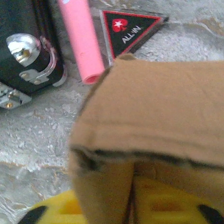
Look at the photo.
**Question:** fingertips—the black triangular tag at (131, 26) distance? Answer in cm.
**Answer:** 14.3

